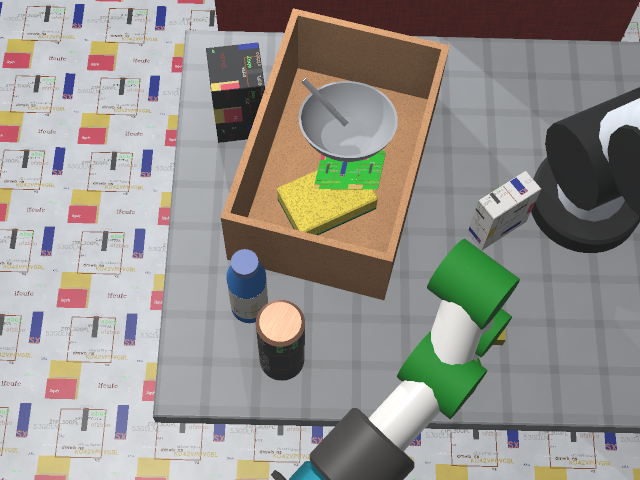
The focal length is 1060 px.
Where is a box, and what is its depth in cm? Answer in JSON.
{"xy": [503, 210], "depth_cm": 123.5}
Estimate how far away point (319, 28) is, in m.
1.32
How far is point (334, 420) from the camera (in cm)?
122.5
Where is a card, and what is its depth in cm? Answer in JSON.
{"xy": [350, 173], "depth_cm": 129.7}
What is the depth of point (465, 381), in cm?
86.4
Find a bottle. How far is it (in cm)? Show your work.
Location: (246, 285)
Edge pixels: (228, 288), (266, 283)
Apparent span = √((266 - 228)² + (288 - 283)²) = 38 px
Real span ≈ 4.3 cm
Distance = focal length · real span / apparent span = 1060 · 4.3 / 38 = 119.9 cm
